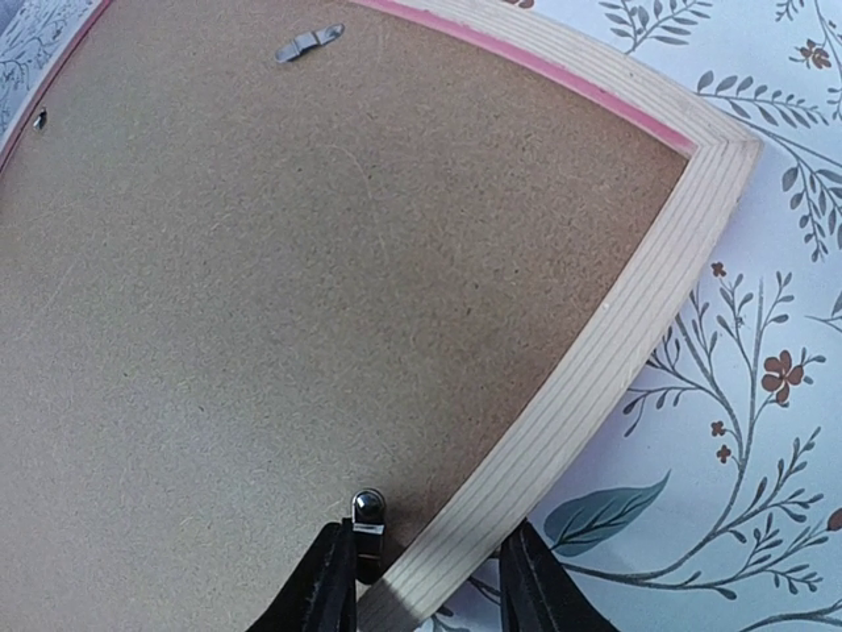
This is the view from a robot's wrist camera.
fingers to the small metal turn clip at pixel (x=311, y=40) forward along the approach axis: 97mm
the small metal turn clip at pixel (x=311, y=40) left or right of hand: left
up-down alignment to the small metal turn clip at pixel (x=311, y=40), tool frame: up: 116mm
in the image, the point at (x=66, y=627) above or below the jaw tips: below
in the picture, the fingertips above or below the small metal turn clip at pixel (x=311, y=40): below
